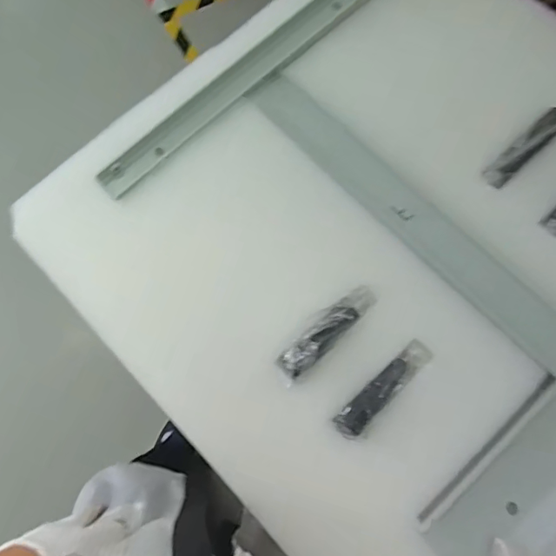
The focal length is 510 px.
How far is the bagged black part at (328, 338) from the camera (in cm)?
52.5
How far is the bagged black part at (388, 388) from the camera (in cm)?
51.0
